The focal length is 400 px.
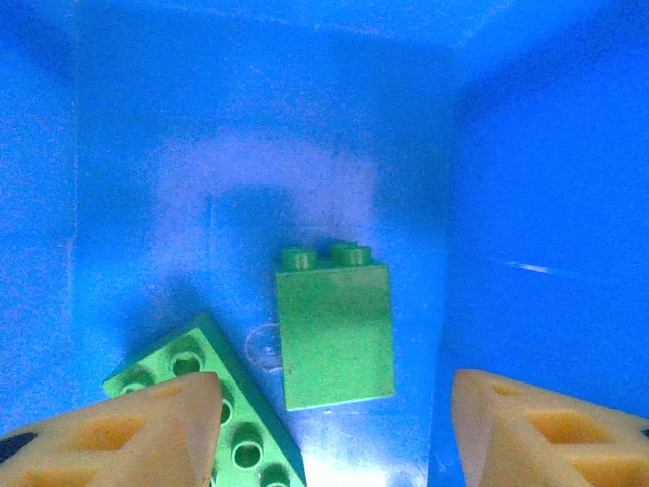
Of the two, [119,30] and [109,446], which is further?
[119,30]

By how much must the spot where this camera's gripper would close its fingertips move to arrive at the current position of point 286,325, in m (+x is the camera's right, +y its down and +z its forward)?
(-0.013, -0.013, 0.016)

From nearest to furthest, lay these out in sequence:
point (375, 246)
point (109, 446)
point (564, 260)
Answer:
1. point (109, 446)
2. point (564, 260)
3. point (375, 246)

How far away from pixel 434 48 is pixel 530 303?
92mm

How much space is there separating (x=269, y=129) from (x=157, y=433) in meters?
0.097

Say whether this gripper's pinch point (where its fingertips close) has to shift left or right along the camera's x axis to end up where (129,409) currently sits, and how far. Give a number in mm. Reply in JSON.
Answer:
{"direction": "left", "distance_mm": 38}

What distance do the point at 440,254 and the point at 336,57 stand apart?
78 mm

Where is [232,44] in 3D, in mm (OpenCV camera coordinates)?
(-31, -64, 127)

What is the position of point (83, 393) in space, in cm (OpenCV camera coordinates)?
(-7.9, 4.8, 12.7)

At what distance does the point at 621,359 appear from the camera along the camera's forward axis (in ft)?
0.269

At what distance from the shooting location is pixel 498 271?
0.120 meters

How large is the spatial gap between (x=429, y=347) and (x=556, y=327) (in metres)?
0.056

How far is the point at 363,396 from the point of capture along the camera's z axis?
0.369 ft

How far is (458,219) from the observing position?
0.464 feet

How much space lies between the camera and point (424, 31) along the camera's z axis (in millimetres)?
131

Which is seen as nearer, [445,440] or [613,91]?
[613,91]

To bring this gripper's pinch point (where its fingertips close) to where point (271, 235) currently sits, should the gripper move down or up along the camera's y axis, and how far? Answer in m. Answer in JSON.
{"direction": "up", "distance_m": 0.038}

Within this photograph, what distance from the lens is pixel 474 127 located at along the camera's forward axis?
13.5cm

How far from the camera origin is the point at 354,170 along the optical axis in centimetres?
13.8

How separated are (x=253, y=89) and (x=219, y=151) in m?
0.023

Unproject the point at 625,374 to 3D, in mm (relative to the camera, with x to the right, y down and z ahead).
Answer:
(61, 27, 81)

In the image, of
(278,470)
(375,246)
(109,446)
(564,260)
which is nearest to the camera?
(109,446)

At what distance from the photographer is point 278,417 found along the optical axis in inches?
5.44

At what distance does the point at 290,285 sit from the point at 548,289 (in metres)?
0.067

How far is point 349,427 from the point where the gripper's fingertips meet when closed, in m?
0.061

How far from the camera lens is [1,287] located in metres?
0.093

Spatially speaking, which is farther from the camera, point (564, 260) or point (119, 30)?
point (119, 30)
